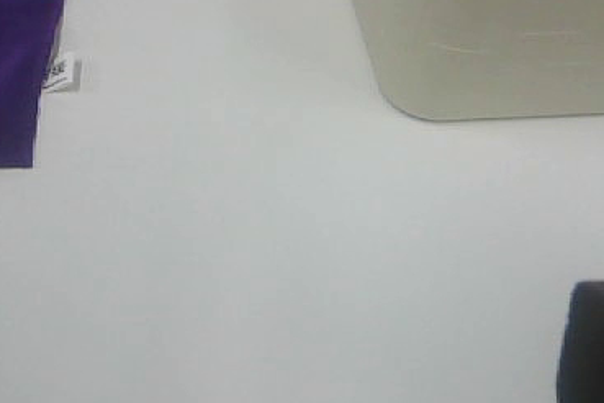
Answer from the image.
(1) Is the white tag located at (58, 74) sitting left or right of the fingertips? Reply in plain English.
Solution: left
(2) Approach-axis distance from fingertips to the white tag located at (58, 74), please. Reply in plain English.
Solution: Something like 35.6 cm.
